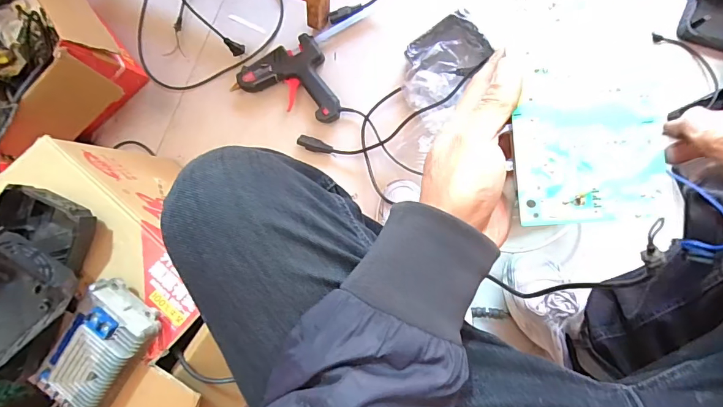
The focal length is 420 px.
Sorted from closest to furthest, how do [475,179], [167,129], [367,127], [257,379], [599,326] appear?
[475,179]
[257,379]
[599,326]
[367,127]
[167,129]

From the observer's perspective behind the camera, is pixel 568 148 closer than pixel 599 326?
Yes

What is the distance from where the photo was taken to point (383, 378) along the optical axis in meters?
0.239

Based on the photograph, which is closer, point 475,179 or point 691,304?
point 475,179

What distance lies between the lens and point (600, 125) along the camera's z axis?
0.280 meters

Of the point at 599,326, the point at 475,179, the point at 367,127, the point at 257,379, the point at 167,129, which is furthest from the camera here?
the point at 167,129

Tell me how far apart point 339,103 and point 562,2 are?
40.7 centimetres

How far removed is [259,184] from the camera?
29.2 cm

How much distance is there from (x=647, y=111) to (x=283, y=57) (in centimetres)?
60.4

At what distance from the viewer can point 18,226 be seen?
1.625 feet

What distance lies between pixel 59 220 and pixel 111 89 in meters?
0.322

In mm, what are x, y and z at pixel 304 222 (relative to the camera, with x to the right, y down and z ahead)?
(-41, 13, 297)

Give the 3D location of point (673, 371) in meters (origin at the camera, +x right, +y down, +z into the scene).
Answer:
(0.236, 0.127, 0.318)

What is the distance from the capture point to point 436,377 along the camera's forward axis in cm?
24.8

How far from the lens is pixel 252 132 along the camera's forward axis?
31.65 inches

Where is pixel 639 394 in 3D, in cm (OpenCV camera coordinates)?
(20.2, 13.8, 30.4)

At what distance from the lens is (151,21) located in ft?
2.677

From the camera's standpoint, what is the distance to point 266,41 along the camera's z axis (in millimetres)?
787

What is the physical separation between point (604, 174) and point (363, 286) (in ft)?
0.578

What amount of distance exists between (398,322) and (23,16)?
91.3 centimetres

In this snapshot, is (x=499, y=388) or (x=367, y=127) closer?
(x=499, y=388)

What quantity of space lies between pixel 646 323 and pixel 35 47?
1047mm

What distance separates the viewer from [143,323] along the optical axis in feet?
1.542
